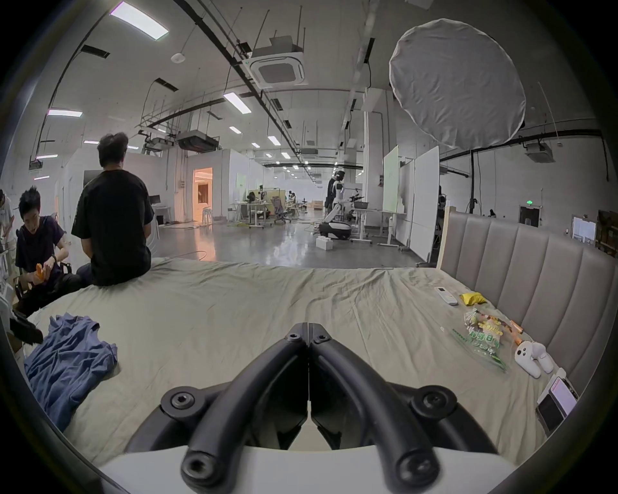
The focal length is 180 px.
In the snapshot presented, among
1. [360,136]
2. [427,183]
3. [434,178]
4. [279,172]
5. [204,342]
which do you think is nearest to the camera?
[204,342]

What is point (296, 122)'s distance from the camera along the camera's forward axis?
6546 millimetres

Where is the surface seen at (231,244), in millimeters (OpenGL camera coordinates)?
(-1613, 59, -3565)

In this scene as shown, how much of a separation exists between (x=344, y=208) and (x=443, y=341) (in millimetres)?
4179

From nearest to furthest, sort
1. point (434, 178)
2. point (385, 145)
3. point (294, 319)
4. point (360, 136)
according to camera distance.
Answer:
point (294, 319) → point (434, 178) → point (385, 145) → point (360, 136)

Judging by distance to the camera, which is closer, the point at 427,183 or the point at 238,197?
the point at 427,183

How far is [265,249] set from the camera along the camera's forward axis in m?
3.298

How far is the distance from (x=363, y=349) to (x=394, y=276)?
55.5cm

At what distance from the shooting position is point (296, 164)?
707.2 centimetres

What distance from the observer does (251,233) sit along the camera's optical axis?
4709 mm

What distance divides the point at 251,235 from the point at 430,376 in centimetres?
454.1

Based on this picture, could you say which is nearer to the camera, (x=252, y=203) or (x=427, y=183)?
(x=427, y=183)

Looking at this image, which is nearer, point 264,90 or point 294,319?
point 294,319

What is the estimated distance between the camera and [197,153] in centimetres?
615.2

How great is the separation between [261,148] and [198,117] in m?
3.124

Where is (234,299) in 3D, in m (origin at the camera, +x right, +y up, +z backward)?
(-0.270, -0.189, -0.608)

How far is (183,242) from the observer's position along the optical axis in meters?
3.693

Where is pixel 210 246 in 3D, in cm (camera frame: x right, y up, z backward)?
(-201.5, 1.2, -338.0)

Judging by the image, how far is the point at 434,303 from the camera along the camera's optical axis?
22.66 inches

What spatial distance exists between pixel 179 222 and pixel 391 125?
8712mm

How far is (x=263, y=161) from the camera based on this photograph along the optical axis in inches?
293.73

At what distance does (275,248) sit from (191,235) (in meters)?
2.781

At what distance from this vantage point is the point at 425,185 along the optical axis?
8.071ft
